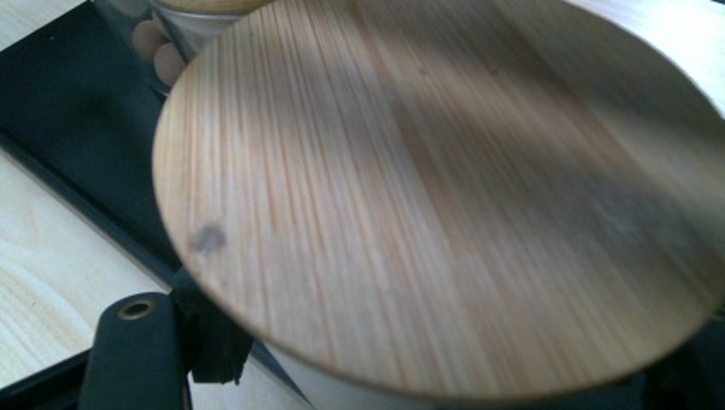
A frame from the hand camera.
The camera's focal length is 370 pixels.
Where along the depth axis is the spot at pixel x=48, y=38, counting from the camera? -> about 21.9 centimetres
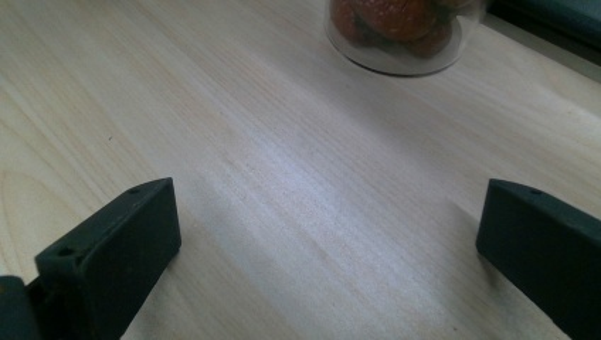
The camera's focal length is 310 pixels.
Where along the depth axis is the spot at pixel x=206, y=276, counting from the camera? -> about 9.2 centimetres
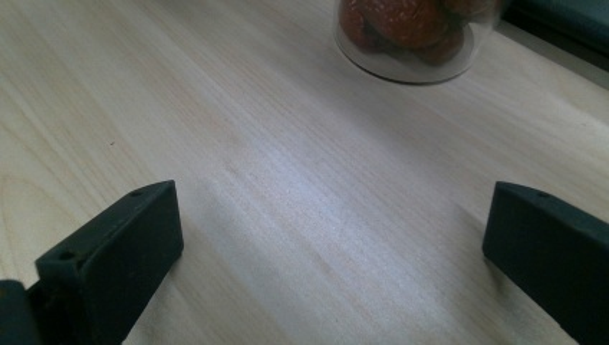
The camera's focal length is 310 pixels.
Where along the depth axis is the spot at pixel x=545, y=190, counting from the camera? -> about 10.6 centimetres
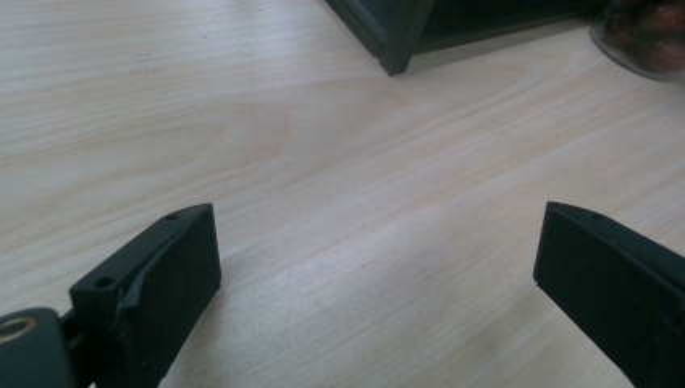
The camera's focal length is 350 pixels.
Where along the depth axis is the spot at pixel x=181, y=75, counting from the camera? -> about 14.4 centimetres
